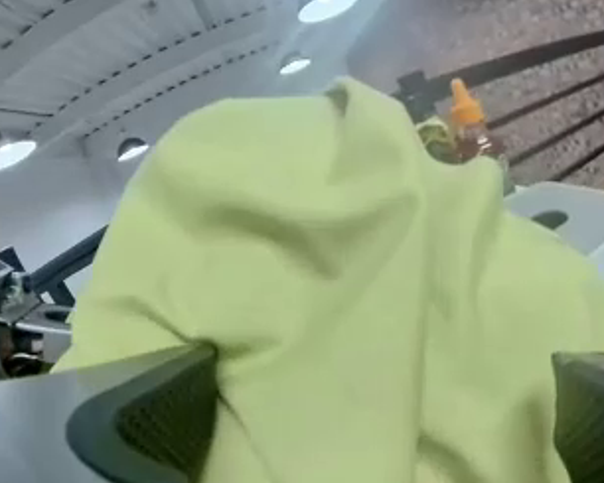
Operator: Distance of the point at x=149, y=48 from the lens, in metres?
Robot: 3.48
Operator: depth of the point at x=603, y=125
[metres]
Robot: 1.34
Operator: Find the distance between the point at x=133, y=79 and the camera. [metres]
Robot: 3.85
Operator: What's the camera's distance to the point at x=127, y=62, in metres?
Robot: 3.54
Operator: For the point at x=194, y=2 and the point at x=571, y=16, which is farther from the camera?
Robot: point at x=194, y=2
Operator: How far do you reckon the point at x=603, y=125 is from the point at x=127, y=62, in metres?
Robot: 5.33
